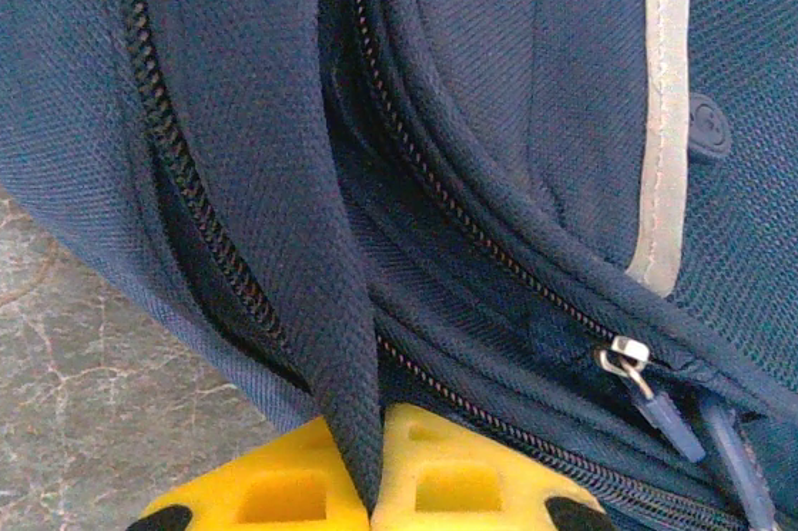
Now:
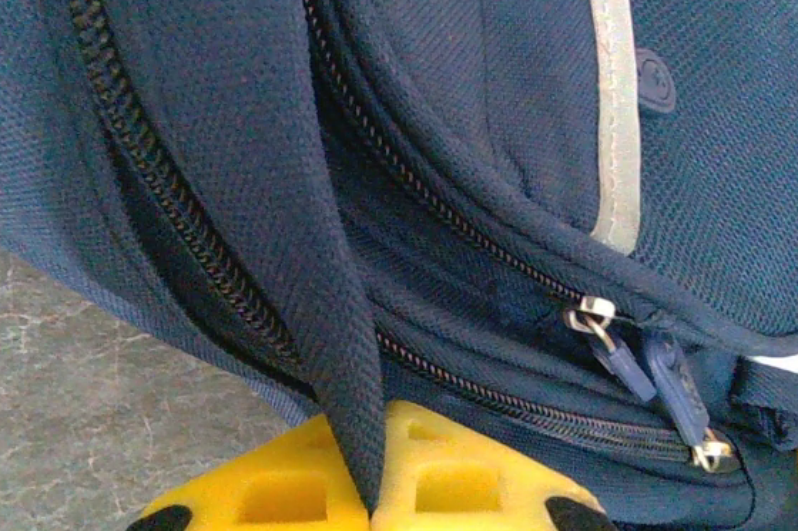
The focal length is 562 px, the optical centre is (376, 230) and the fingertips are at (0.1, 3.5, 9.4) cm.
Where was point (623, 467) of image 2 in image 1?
out of view
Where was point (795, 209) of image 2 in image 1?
out of view
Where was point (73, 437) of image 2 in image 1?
[154, 485]
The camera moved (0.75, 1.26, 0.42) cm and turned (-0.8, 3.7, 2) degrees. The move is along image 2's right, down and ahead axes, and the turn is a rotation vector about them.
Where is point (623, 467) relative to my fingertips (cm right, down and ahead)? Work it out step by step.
Match in image 1: out of view, so can't triangulate
Depth by eye: about 12.5 cm
Right of the camera = (x - centre x) * depth / focal length = (623 - 376) * 12.5 / 562 = 5.5 cm
Down from the camera = (y - centre y) * depth / focal length = (467 - 230) * 12.5 / 562 = 5.3 cm
Offset = (right, down, depth) - fingertips = (5.5, 5.3, 12.5) - (0.1, 3.5, 9.4) = (5.4, 1.8, 3.1) cm
Between the fingers? no
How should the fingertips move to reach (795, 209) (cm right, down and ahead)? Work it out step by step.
Match in image 1: out of view, so can't triangulate
Depth by eye: about 13.6 cm
Right of the camera: about 10.3 cm
Down from the camera: about -0.5 cm
Offset = (right, down, depth) - fingertips = (10.3, -0.5, 13.6) - (0.1, 3.5, 9.4) = (10.2, -4.0, 4.2) cm
Between the fingers? no
